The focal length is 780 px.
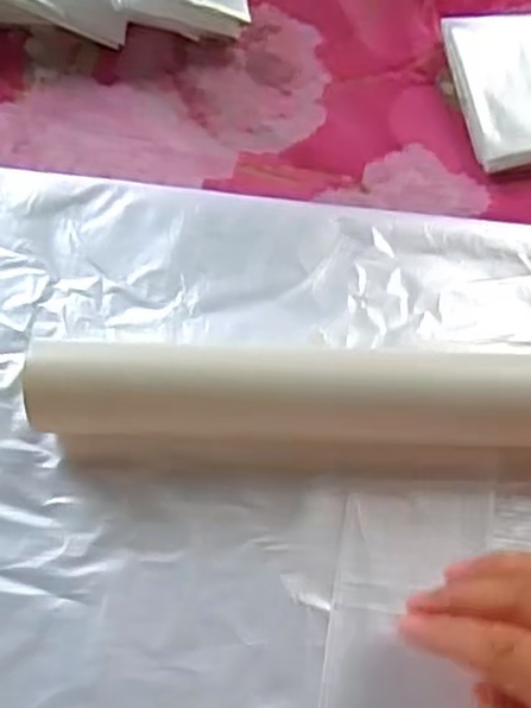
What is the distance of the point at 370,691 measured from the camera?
29.1cm

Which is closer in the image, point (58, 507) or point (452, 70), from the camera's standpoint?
point (58, 507)

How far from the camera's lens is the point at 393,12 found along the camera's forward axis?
449mm

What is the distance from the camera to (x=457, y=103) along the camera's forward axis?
0.422m

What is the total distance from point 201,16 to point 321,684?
325mm

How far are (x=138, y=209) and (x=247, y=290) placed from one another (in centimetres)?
6.8

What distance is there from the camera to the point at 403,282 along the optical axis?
373 millimetres

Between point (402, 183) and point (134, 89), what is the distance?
14.3cm

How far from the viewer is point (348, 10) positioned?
1.474 feet

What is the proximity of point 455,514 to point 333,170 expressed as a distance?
18.2 centimetres

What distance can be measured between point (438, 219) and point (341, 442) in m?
0.125

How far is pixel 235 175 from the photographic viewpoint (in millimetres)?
405

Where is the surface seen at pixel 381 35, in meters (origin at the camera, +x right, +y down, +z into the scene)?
(0.061, -0.159, 0.441)

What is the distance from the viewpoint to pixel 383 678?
0.293m

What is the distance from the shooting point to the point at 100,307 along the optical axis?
373 mm

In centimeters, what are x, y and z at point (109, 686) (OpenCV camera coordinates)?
(-6.2, 13.2, 29.1)

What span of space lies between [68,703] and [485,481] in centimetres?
19.8

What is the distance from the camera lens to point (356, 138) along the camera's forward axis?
0.414 metres

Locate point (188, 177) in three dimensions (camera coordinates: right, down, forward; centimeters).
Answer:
(-3.7, -8.1, 40.4)
